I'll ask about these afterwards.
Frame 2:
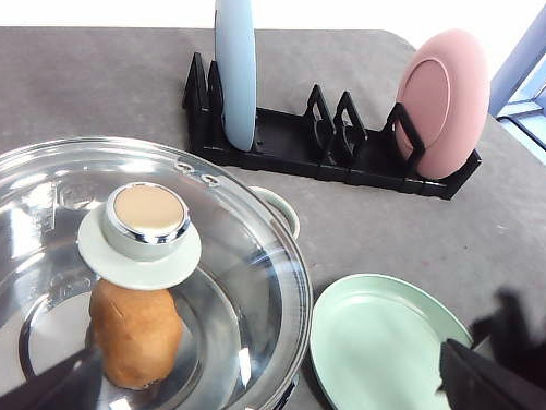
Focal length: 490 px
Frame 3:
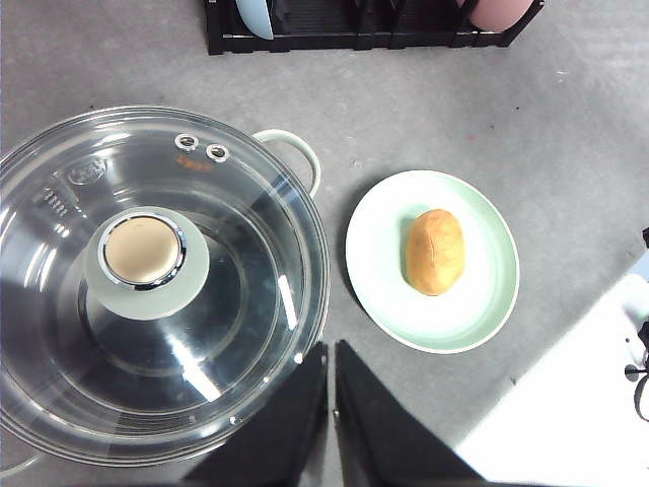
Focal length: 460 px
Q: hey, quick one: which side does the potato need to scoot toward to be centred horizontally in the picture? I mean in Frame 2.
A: right
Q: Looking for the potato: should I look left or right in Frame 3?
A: right
